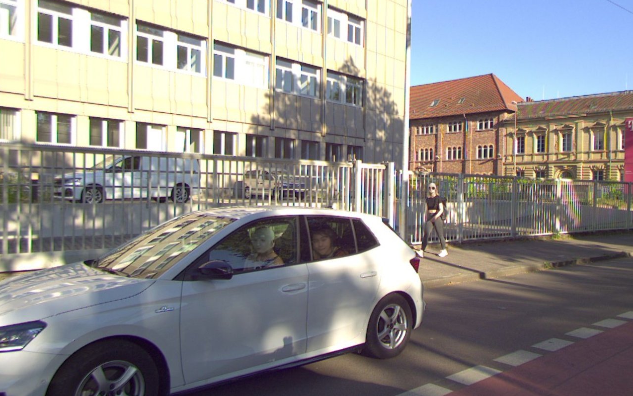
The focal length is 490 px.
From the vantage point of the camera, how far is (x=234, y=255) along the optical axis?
16.2 ft

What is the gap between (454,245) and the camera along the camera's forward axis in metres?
12.8

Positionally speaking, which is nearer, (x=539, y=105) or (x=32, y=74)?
(x=32, y=74)

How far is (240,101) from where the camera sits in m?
31.4

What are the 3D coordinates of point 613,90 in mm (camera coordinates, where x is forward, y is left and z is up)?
(54888, -34122, 11916)

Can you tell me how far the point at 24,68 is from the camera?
23.4m

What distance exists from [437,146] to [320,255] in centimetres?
6505

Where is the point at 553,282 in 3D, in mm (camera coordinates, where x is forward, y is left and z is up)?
(8612, -4235, -1456)

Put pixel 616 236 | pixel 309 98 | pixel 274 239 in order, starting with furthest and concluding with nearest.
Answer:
pixel 309 98 → pixel 616 236 → pixel 274 239

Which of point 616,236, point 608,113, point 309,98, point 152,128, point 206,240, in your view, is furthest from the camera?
point 608,113

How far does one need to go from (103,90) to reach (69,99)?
170 cm

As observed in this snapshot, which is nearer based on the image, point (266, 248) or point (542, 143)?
point (266, 248)

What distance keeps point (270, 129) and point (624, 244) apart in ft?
75.5

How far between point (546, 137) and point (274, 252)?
58865 millimetres

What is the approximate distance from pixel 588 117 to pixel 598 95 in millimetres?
4907

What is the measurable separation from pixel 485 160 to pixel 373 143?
27.7 meters

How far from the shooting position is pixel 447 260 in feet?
34.4

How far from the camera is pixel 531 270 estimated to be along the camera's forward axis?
398 inches

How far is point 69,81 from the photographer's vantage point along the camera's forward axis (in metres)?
24.8

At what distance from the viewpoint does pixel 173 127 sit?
28.4 meters

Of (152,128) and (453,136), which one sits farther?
(453,136)

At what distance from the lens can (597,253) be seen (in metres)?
12.3

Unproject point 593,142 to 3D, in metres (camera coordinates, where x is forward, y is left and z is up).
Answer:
(52.43, -30.31, 5.79)
